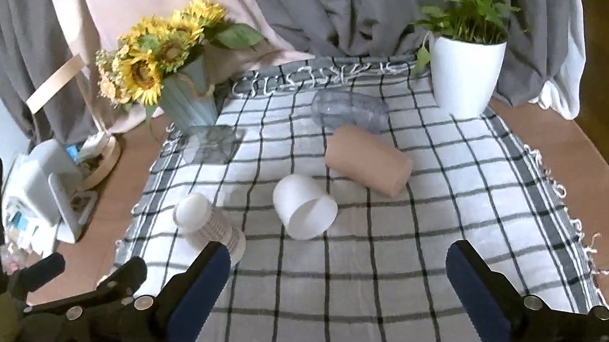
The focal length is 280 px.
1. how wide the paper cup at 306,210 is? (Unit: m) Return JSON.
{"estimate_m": 0.084}
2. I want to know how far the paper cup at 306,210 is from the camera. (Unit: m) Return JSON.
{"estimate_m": 0.321}
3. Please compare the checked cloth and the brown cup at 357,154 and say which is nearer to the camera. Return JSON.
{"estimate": "checked cloth"}
